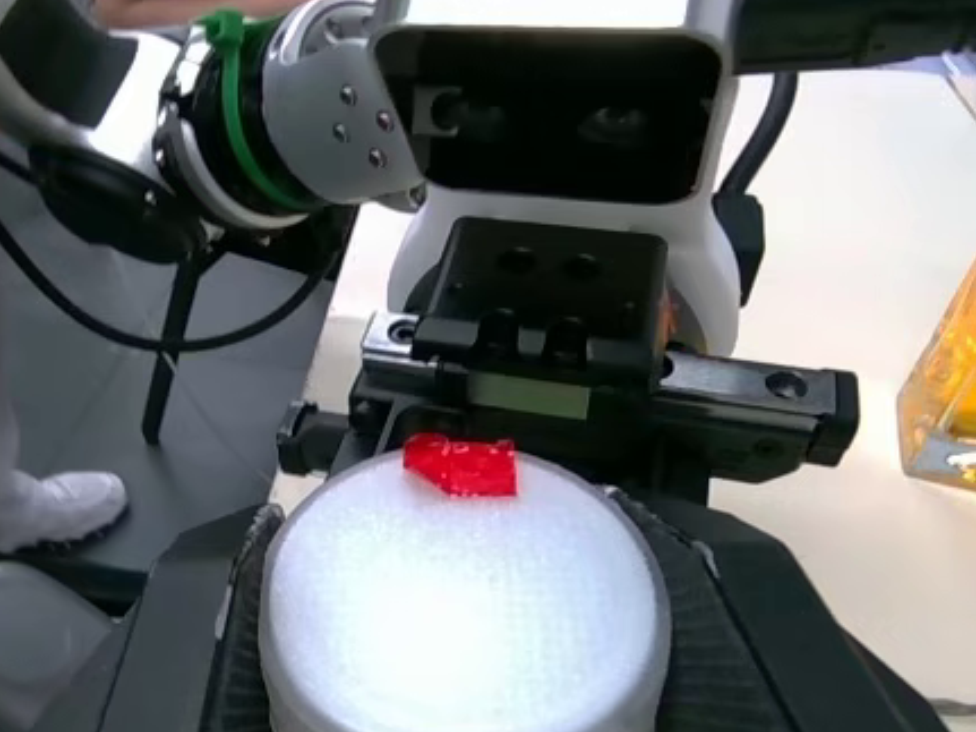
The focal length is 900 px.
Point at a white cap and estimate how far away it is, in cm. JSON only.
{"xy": [463, 651], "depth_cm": 7.5}
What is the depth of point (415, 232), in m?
0.157
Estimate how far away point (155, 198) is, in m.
0.295
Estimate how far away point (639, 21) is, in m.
0.099
